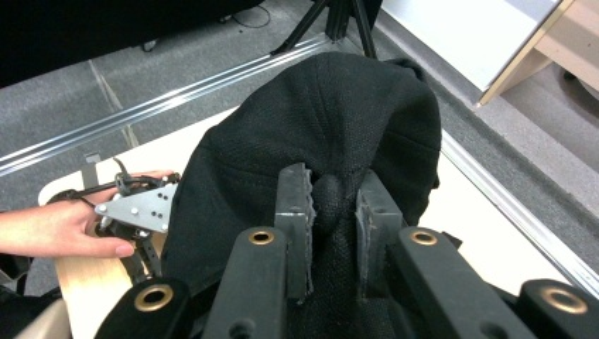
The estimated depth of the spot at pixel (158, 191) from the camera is 0.3 m.
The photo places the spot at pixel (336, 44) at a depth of 1.6 m.
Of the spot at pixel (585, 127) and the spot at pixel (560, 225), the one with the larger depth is the spot at pixel (585, 127).
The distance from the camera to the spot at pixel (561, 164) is 1.3 m.
